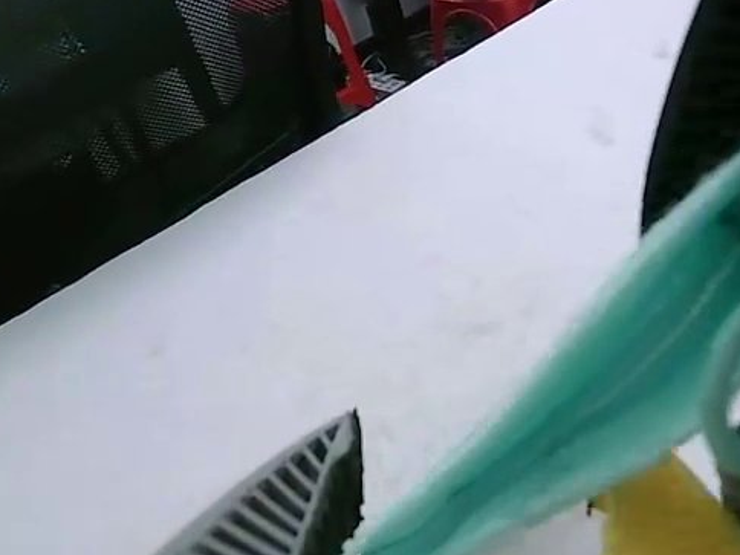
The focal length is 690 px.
Depth of the spot at (86, 249) from the viewer, in centimeters? 65.5 cm
Based on this photo, what's the distance between the spot at (86, 249) and the spot at (26, 480), in centimeters? 32.9 cm
How far is the spot at (35, 358) away from the spot at (149, 260), in centimeters? 9.5 cm
What's the straight distance from the spot at (355, 320) over to the spot at (95, 361), in centimeters? 16.2 cm
Report the depth value at the spot at (355, 320). (in centimeters) 38.6 cm
For this image, determine the depth of the spot at (26, 480). (in centimeters) 36.4 cm
Of the spot at (149, 260) and the spot at (733, 45), which has the smaller depth? the spot at (733, 45)
